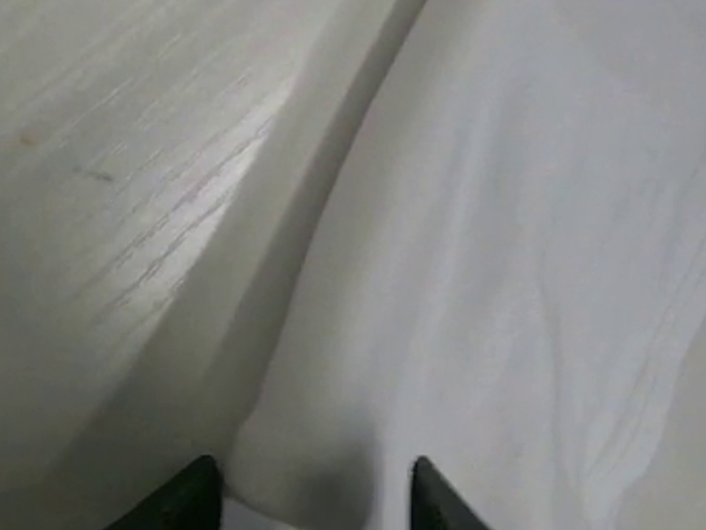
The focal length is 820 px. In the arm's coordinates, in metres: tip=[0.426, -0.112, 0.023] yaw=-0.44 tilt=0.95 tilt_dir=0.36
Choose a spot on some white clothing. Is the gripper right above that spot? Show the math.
White clothing: pixel (611, 248)
Where the gripper would land: (268, 455)
Offset right in the picture ≈ 0.122 m
Offset up in the picture ≈ 0.031 m
Picture right, in the arm's axes = (cos(yaw), sin(yaw)) = (cos(-0.44), sin(-0.44)) = (0.905, -0.426)
Picture up, in the arm's axes = (-sin(yaw), cos(yaw)) = (0.426, 0.905)
Move = offset right × picture right + offset up × picture up = 0.122 × (0.905, -0.426) + 0.031 × (0.426, 0.905) = (0.124, -0.024) m
New position = tip + move = (0.426, -0.112) + (0.124, -0.024) = (0.550, -0.136) m
Length of the move = √(0.124² + (-0.024)²) = 0.126 m
Lined up (within 0.02 m)? 0.126 ≥ 0.02, so no
